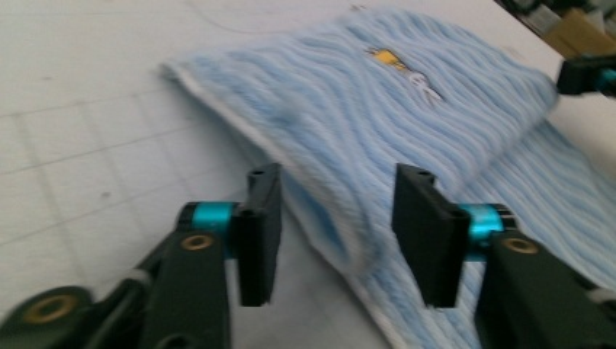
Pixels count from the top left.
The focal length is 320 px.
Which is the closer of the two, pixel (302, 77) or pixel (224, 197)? Pixel (224, 197).
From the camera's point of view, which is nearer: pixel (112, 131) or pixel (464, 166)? Pixel (112, 131).
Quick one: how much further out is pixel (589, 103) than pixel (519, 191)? 16.5 cm.
